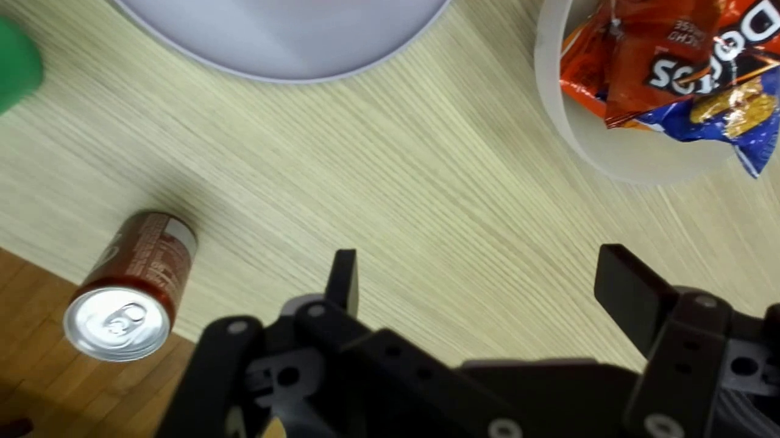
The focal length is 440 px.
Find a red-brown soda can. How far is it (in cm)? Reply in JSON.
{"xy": [120, 314], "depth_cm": 25.9}
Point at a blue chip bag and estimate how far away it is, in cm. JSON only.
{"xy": [732, 116], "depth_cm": 29.2}
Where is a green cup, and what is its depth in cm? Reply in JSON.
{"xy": [20, 55], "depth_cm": 25.7}
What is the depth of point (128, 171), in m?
0.325
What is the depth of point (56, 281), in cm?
109.2
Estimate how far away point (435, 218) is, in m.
0.401
